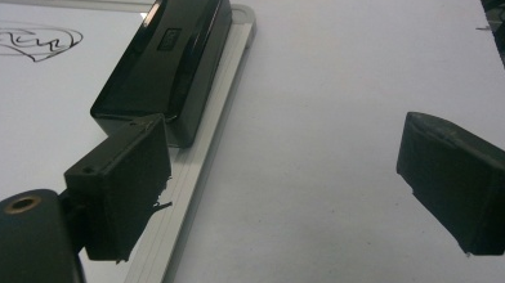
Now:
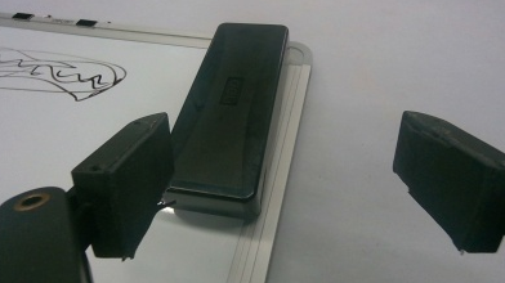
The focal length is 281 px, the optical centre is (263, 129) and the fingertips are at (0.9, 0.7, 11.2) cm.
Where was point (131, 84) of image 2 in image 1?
[87, 46]
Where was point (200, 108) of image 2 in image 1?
[139, 54]
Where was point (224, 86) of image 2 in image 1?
[163, 36]
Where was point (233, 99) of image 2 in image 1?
[169, 46]
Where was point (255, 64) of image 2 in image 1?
[192, 18]
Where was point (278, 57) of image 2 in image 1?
[214, 10]
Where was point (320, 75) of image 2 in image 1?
[262, 35]
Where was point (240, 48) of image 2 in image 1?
[180, 5]
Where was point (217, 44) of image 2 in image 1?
[159, 3]
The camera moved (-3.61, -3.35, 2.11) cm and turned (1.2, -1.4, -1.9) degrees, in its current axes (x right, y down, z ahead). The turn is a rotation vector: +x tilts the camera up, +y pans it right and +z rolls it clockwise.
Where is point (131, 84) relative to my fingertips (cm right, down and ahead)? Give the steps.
In image 1: (87, 46)
Lens distortion: small
With the camera's turn undone = (87, 46) rotated by (-1.2, 1.4, 1.9) degrees = (100, 48)
Parallax in y = 48 - 84 = -36 px
Pixels from centre = 48 - 129 = -81 px
Depth = (focal length * move down - pixels from centre * move ahead) / parallax = (281 * (-3.35) - (-81) * 2.11) / (-36) = (-941.35 - (-170.91)) / (-36) = -770.44 / (-36) = 21.4 cm
Right of the camera = (x - centre x) * depth / focal length = (131 - 263) * 21.4 / 281 = -10.1 cm
Down from the camera = (y - centre y) * depth / focal length = (84 - 129) * 21.4 / 281 = -3.4 cm
Offset = (right, down, depth) - fingertips = (-10.1, -3.4, 21.4) - (0.9, 0.7, 11.2) = (-11.0, -4.1, 10.2) cm
Is that point where the fingertips would close? no
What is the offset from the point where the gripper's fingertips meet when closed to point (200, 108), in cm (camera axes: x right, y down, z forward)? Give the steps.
In image 1: (139, 54)
Lens distortion: small
With the camera's turn undone = (139, 54) rotated by (-1.2, 1.4, 1.9) degrees = (150, 57)
Parallax in y = 57 - 108 = -51 px
Pixels from centre = 57 - 129 = -72 px
Depth = (focal length * move down - pixels from centre * move ahead) / parallax = (281 * (-3.35) - (-72) * 2.11) / (-51) = (-941.35 - (-151.92)) / (-51) = -789.43 / (-51) = 15.5 cm
Right of the camera = (x - centre x) * depth / focal length = (200 - 263) * 15.5 / 281 = -3.5 cm
Down from the camera = (y - centre y) * depth / focal length = (108 - 129) * 15.5 / 281 = -1.2 cm
Offset = (right, down, depth) - fingertips = (-3.5, -1.2, 15.5) - (0.9, 0.7, 11.2) = (-4.4, -1.9, 4.3) cm
Is that point where the fingertips would close? no
